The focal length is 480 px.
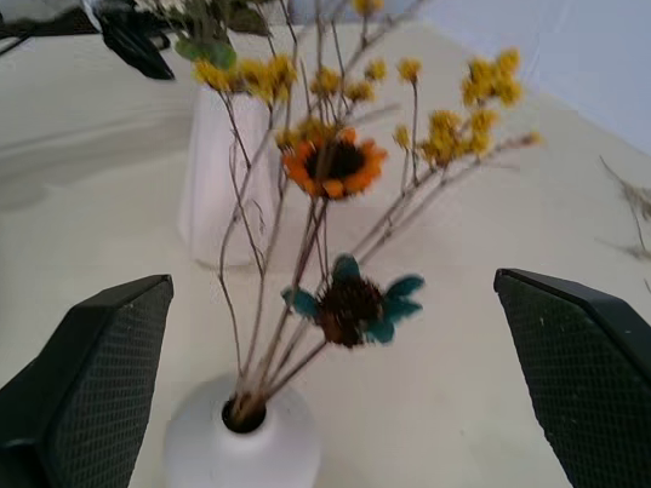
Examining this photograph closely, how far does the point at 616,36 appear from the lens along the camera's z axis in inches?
26.05

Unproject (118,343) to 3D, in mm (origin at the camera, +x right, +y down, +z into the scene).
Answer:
(-32, 15, 72)

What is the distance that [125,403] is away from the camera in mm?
76

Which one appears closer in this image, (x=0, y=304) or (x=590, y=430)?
(x=590, y=430)

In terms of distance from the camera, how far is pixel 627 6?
64.3cm

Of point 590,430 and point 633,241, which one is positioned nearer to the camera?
point 590,430

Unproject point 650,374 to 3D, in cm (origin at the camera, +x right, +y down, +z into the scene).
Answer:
(4.2, 1.7, 6.4)

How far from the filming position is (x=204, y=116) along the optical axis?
0.314 m

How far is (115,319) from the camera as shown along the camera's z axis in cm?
7.1

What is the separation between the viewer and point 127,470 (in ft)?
0.248

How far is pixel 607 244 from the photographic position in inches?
19.34

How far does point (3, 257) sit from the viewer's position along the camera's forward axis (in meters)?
0.359

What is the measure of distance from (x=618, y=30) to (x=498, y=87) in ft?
2.066

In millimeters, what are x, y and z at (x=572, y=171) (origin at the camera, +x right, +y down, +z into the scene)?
(296, -88, 590)

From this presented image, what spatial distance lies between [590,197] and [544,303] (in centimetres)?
53.4

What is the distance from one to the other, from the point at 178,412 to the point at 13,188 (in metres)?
0.324

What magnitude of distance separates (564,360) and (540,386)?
10 mm

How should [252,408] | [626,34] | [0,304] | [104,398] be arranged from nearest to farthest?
[104,398] → [252,408] → [0,304] → [626,34]

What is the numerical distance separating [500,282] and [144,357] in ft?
0.241

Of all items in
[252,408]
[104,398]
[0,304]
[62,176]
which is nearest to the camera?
[104,398]

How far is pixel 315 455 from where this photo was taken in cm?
21.2

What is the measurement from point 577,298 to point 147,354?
0.241 ft
